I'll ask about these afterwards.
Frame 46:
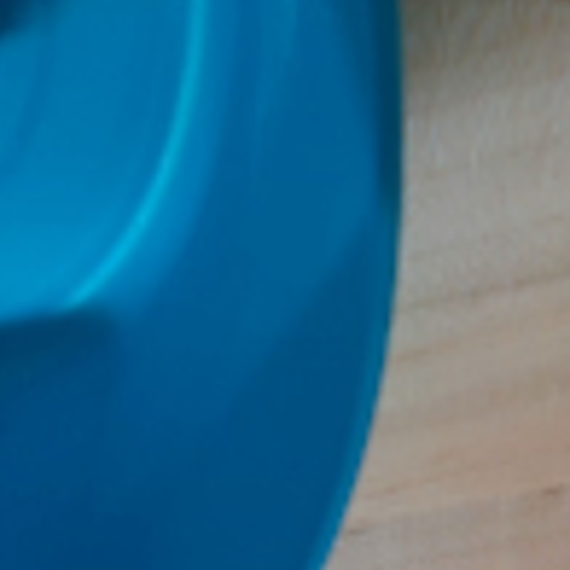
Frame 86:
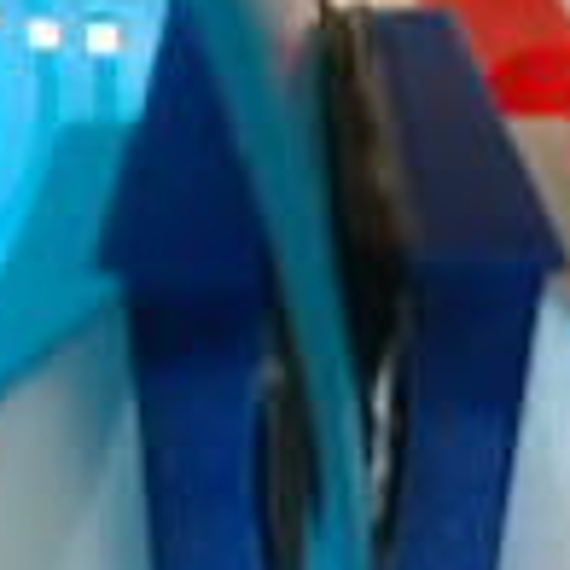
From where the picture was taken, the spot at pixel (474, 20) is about 269 mm away.
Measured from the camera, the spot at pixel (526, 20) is 252 mm away.
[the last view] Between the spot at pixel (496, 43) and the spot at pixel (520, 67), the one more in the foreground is the spot at pixel (496, 43).
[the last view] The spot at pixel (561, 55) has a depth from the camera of 298 mm.
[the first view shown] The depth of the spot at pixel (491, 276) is 93 mm.
